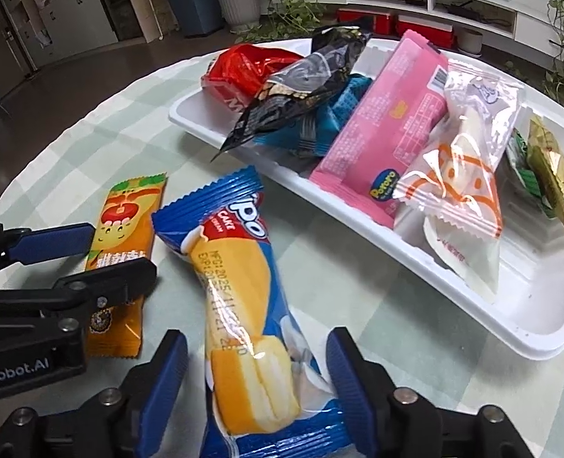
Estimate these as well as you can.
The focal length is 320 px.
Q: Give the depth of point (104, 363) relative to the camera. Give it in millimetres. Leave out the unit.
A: 129
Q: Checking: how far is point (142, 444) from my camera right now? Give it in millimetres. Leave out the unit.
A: 58
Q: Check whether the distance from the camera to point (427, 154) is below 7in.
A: Yes
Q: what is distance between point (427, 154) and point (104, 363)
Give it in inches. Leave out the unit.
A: 7.0
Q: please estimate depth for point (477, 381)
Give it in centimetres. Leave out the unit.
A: 10.5
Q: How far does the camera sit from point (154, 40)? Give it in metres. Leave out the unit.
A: 2.380
